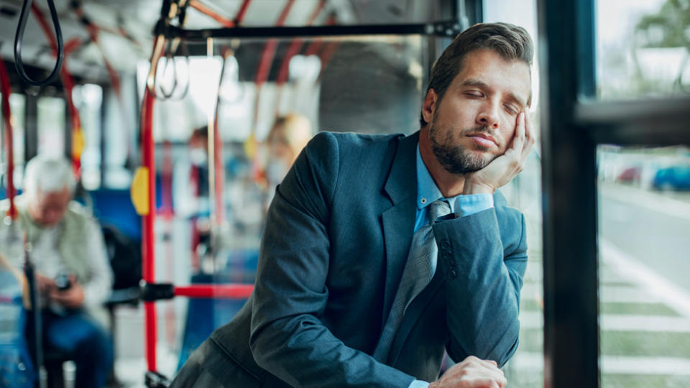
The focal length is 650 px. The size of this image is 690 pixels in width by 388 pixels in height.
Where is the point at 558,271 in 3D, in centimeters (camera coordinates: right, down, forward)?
(30, 11, 91)

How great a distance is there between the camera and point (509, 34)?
1.04 metres

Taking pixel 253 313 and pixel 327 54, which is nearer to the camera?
pixel 253 313

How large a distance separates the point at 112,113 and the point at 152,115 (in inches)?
130

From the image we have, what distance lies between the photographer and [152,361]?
6.99 ft

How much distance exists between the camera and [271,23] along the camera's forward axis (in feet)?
8.78

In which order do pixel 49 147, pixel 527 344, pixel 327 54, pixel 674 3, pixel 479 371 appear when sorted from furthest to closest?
pixel 49 147, pixel 327 54, pixel 527 344, pixel 479 371, pixel 674 3

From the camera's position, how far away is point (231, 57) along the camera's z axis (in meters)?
2.35

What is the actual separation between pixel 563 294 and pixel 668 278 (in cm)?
64

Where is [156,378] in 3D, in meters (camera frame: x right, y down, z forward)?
(-0.58, 0.57, 2.01)

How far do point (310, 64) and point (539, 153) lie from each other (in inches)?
56.2

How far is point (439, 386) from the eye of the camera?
106cm

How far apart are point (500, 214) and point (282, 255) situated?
0.41 m

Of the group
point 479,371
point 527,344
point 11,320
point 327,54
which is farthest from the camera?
point 11,320

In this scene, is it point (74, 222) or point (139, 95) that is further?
point (139, 95)

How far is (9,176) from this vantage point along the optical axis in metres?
2.80

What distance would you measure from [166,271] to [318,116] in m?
3.57

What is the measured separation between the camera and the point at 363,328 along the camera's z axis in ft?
3.85

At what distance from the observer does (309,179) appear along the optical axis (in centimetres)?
118

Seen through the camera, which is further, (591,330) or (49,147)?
(49,147)

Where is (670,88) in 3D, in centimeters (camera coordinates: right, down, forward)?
(41, -13, 82)

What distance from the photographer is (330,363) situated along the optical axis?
1.09 m

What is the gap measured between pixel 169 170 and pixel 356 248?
5.99 m
